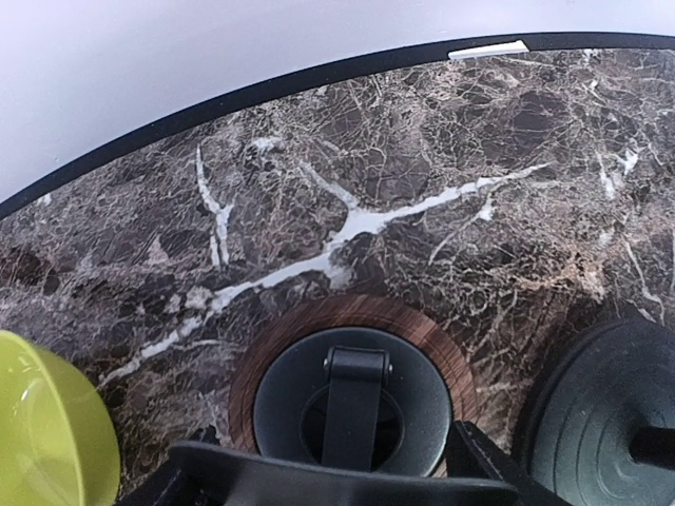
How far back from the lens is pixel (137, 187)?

7.3 inches

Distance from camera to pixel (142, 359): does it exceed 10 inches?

no

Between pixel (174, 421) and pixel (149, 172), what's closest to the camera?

pixel (174, 421)

